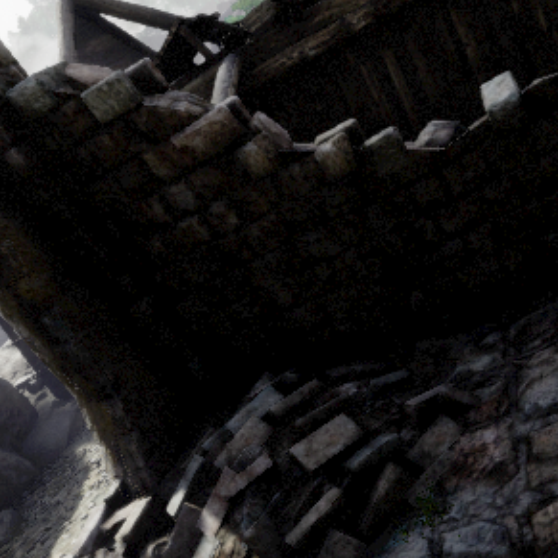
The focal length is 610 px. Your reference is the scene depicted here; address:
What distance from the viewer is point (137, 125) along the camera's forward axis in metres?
7.51

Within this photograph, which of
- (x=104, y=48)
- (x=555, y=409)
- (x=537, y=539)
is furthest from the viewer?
(x=104, y=48)

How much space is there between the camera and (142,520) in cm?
703

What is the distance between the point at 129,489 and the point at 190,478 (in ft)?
4.21

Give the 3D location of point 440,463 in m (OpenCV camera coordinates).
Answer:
(1.61, 1.83, 5.74)

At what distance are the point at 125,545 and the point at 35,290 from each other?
9.98ft

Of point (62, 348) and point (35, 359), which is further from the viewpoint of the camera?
point (35, 359)

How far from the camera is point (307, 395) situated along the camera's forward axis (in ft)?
23.2

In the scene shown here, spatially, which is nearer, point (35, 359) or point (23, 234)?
point (23, 234)

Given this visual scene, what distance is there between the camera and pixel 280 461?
6.34m

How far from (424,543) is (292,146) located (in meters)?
4.63

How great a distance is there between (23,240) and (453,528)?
567 cm

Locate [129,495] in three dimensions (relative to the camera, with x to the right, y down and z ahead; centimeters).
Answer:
(-185, 276, 771)

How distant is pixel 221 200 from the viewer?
771 centimetres

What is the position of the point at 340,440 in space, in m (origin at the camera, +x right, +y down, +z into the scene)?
(0.65, 1.69, 6.18)

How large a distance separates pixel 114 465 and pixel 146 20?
560 inches

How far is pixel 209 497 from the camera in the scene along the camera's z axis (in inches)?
255

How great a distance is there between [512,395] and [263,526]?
2856 mm

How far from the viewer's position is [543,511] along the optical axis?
15.1ft

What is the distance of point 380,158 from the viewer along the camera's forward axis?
7036mm

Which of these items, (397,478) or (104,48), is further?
(104,48)

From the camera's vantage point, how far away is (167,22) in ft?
61.6

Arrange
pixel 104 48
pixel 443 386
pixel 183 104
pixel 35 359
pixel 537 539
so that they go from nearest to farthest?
pixel 537 539 → pixel 443 386 → pixel 183 104 → pixel 35 359 → pixel 104 48
